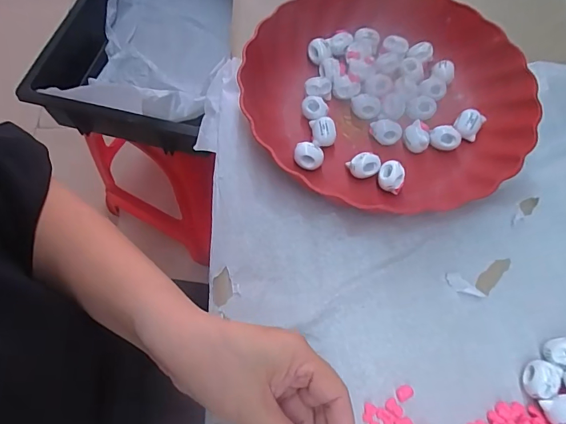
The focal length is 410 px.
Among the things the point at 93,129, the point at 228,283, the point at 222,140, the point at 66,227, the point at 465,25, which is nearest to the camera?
the point at 66,227

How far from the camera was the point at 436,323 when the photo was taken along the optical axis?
32.0cm

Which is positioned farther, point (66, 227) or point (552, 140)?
point (552, 140)

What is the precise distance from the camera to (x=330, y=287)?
12.55 inches

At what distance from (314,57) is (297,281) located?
0.745 feet

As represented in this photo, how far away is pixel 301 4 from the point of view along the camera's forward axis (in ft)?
1.304

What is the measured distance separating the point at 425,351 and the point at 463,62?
27.4 centimetres

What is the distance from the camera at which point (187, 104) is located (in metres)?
0.607

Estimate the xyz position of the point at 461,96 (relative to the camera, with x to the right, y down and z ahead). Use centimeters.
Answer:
(17.0, -11.1, 41.0)

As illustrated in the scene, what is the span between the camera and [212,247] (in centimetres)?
32.7

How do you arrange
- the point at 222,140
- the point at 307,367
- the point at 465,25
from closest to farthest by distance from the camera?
the point at 307,367, the point at 222,140, the point at 465,25

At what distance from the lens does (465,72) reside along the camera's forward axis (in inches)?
16.11

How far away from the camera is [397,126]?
1.212ft

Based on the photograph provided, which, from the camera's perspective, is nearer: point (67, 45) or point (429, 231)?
point (429, 231)

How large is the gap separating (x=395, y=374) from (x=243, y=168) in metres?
0.194

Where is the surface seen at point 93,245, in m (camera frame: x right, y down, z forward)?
(-0.131, 0.023, 0.277)

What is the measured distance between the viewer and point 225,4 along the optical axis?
782 mm

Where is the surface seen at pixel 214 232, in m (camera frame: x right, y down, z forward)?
(-0.056, 0.016, 0.328)

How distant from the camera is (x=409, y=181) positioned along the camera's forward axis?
1.197 feet

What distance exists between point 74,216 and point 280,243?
155 mm

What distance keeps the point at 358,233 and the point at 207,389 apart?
0.167 meters

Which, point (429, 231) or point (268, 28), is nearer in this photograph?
point (429, 231)

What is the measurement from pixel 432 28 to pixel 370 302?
0.275 m
